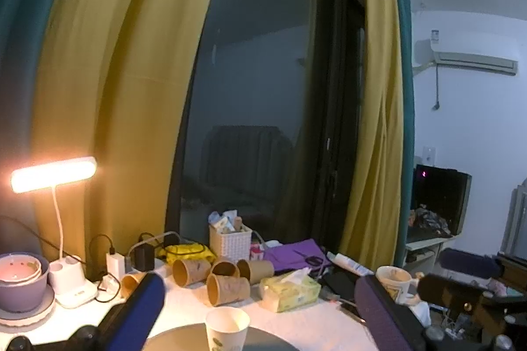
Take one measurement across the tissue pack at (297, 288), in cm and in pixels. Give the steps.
Real size: about 14.1 cm
Edges: (261, 299), (319, 283)
Apparent size = sqrt((319 - 261)^2 + (299 - 283)^2) = 60 px
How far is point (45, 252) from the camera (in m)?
0.456
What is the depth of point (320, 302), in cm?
61.6
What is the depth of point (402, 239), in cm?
119.2
